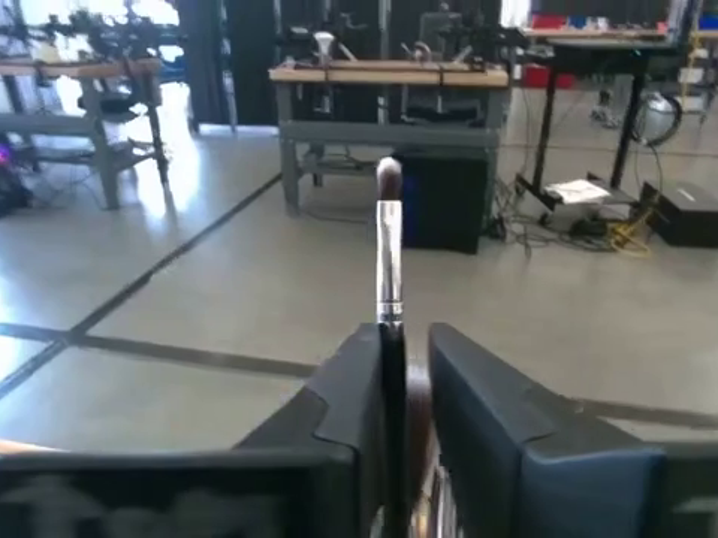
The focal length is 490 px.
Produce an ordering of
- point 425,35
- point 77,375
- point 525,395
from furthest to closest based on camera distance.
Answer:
1. point 425,35
2. point 77,375
3. point 525,395

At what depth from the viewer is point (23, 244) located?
263.3 centimetres

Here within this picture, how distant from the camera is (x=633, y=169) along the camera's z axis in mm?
3484

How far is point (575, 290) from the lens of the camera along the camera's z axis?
2.14 m

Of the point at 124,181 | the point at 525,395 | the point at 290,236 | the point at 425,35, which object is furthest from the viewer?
the point at 124,181

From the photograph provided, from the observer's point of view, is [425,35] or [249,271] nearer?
[249,271]

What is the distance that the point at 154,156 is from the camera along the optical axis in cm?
339.5

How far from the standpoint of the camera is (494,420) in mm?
67

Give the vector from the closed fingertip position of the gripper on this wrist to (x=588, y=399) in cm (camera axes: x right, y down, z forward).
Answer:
(72.3, 40.1, 143.2)

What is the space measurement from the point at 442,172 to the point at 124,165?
6.925 ft

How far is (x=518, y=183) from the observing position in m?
3.22

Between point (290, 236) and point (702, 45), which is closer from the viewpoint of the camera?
point (290, 236)

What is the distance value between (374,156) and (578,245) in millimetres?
1312

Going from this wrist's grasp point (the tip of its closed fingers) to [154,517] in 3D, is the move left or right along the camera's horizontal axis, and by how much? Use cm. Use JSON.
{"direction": "left", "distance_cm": 2.7}

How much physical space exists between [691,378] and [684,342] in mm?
216

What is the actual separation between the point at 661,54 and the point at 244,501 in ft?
10.78

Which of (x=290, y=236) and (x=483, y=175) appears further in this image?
(x=290, y=236)

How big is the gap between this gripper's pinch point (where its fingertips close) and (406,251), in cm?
245.1

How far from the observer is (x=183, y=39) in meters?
4.55

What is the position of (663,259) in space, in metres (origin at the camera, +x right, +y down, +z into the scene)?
(1.509, -0.048, 2.369)

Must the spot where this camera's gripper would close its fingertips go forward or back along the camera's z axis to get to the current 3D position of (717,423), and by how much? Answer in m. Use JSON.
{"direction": "forward", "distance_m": 1.327}

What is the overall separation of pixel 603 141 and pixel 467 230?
2.70 m

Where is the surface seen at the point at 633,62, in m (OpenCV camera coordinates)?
(1.523, -1.148, 2.636)

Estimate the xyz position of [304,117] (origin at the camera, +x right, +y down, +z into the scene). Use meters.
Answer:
(-0.327, -0.917, 2.926)

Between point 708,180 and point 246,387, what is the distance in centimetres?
347.9

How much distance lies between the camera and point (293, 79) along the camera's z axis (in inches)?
103.55

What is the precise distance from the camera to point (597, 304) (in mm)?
2038
